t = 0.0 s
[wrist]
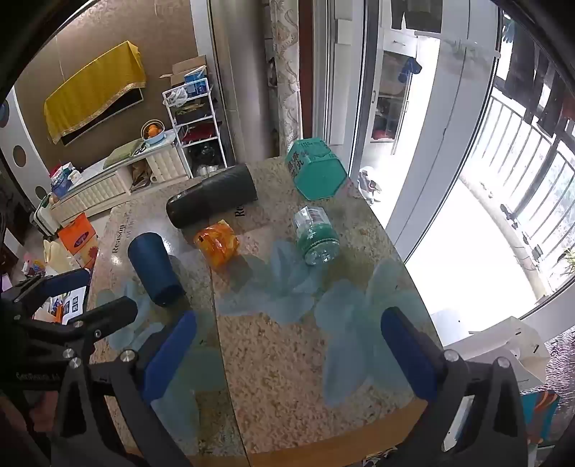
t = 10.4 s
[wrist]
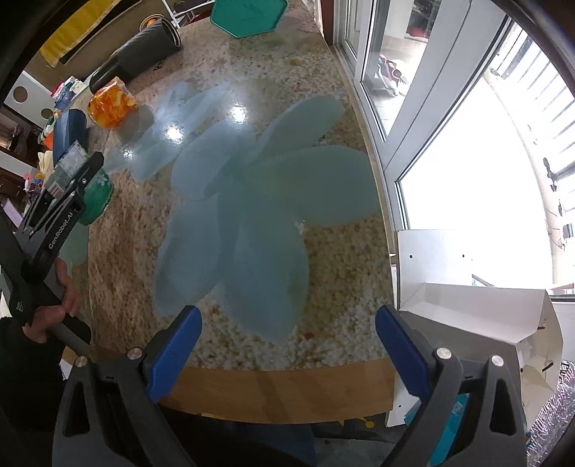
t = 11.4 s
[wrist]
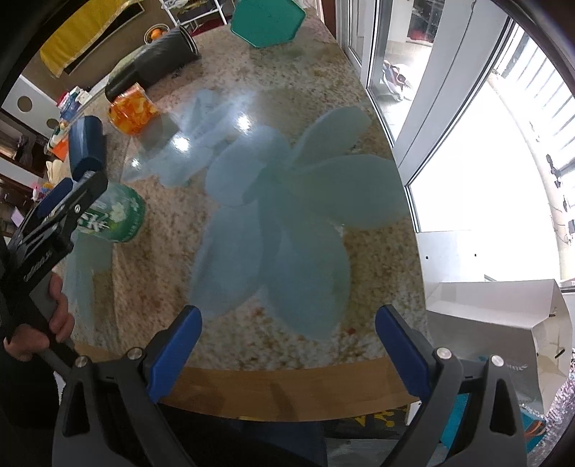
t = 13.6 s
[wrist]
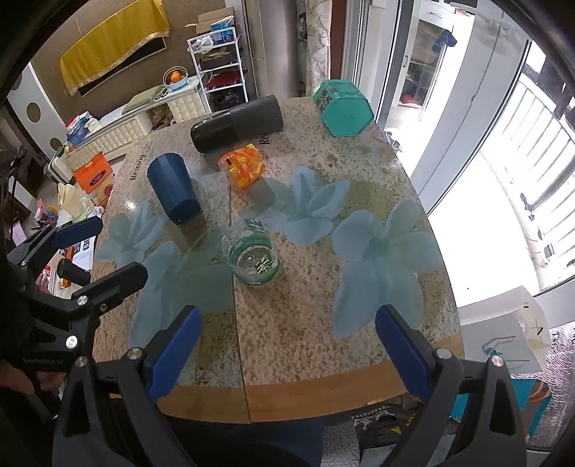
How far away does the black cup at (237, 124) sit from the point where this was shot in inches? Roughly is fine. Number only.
14
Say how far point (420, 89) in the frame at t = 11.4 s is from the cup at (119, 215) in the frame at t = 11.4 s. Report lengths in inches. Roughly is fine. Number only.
30
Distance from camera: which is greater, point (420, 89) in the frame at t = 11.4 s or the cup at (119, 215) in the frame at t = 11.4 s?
point (420, 89) in the frame at t = 11.4 s
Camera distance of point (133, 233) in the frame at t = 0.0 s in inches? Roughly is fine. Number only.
17
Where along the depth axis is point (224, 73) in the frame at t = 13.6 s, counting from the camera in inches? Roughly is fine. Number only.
55
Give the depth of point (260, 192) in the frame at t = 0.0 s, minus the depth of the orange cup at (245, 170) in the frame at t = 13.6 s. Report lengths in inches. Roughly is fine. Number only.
6
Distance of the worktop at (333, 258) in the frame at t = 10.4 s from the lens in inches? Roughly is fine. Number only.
6
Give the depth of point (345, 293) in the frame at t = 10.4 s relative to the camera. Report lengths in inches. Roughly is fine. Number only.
6
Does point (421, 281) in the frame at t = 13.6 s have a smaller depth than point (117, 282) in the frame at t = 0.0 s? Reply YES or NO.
YES
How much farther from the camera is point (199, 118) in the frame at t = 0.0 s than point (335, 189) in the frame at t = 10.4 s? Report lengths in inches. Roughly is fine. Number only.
45
